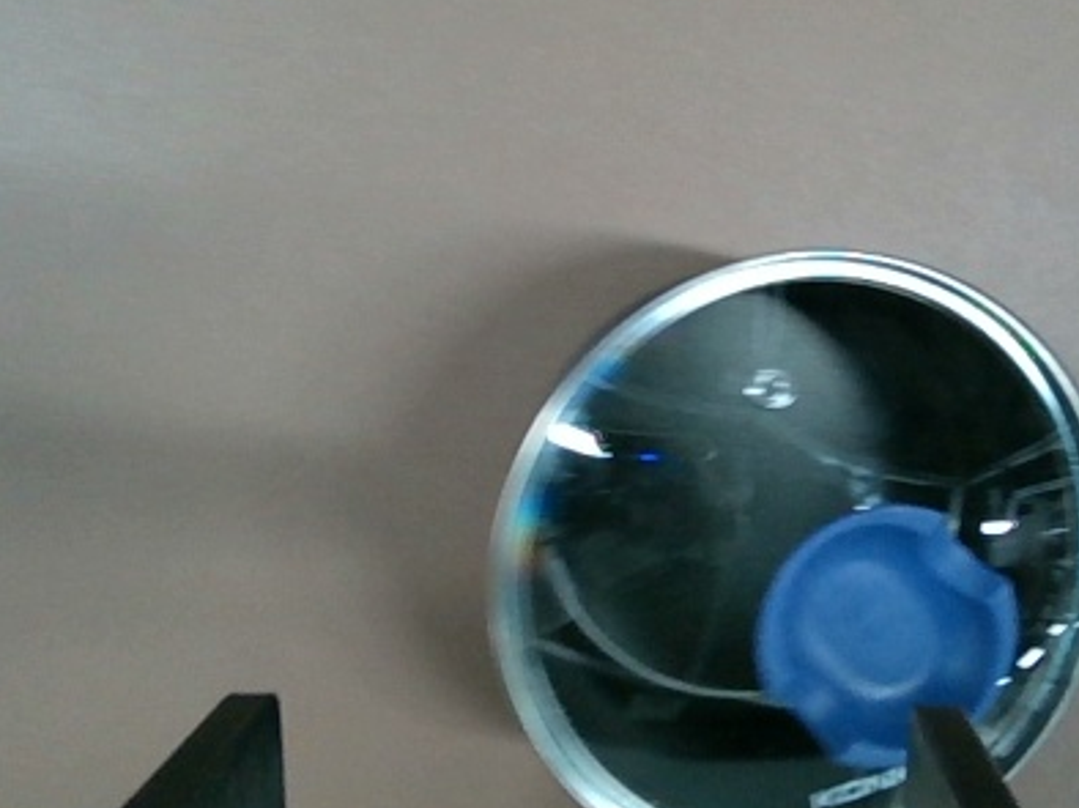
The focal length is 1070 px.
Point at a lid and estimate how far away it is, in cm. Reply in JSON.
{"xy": [839, 472], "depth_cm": 34.2}
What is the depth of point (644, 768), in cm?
29.1
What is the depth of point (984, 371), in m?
0.306
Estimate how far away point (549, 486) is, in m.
0.276
